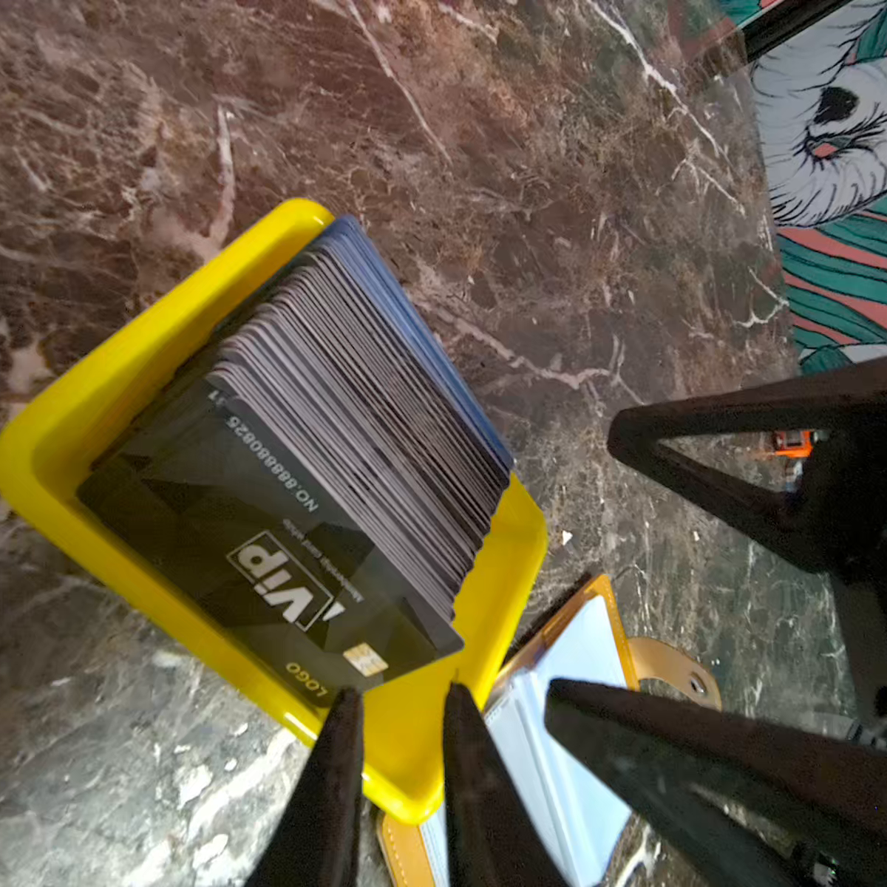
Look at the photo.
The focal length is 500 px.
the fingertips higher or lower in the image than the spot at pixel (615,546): lower
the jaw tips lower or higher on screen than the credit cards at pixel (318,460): lower
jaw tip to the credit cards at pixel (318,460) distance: 0.052 m
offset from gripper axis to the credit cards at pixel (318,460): left 0.017 m; up 0.030 m
